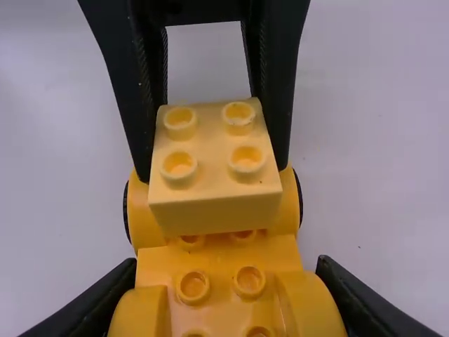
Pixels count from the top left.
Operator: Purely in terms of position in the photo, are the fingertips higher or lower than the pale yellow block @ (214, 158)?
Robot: lower
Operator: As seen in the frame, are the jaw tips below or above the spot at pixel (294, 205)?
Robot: below
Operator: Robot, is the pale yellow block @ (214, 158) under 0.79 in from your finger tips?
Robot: no
